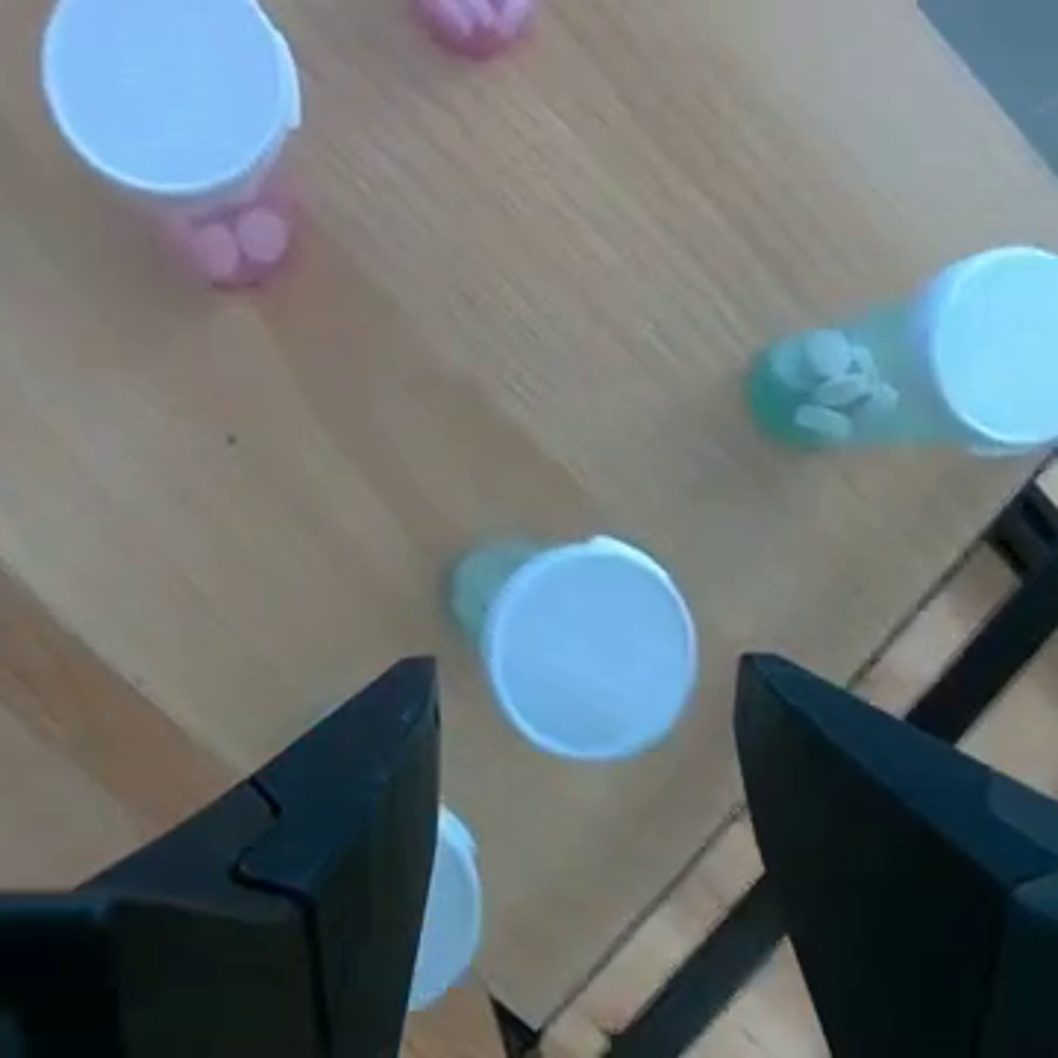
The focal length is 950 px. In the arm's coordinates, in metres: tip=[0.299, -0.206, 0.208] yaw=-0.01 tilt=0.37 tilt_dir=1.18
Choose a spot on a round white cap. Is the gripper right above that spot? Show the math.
Round white cap: at (589, 633)
Spot straight below the gripper: (590, 680)
Offset right in the image ≈ 0.000 m
Offset up in the image ≈ 0.006 m
Image right, in the arm's axes = (cos(yaw), sin(yaw)) = (cos(-0.01), sin(-0.01)) = (1.000, -0.010)
Image up, in the arm's axes = (-sin(yaw), cos(yaw)) = (0.010, 1.000)
Move = offset right × image right + offset up × image up = 0.000 × (1.000, -0.010) + 0.006 × (0.010, 1.000) = (0.000, 0.006) m
Goal = tip + move = (0.299, -0.206) + (0.000, 0.006) = (0.299, -0.200) m
Length of the move = √(0.000² + 0.006²) = 0.006 m
Lined up (within 0.02 m)? 0.006 < 0.02, so yes
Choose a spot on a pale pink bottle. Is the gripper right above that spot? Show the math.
Pale pink bottle: at (171, 74)
Spot straight below the gripper: (590, 680)
Offset right in the image ≈ -0.050 m
Offset up in the image ≈ 0.070 m
Image right, in the arm's axes = (cos(yaw), sin(yaw)) = (cos(-0.01), sin(-0.01)) = (1.000, -0.010)
Image up, in the arm's axes = (-sin(yaw), cos(yaw)) = (0.010, 1.000)
Move = offset right × image right + offset up × image up = -0.050 × (1.000, -0.010) + 0.070 × (0.010, 1.000) = (-0.049, 0.071) m
Goal = tip + move = (0.299, -0.206) + (-0.049, 0.071) = (0.250, -0.135) m
Length of the move = √((-0.049)² + 0.071²) = 0.086 m
Lined up (within 0.02 m)? 0.086 ≥ 0.02, so no
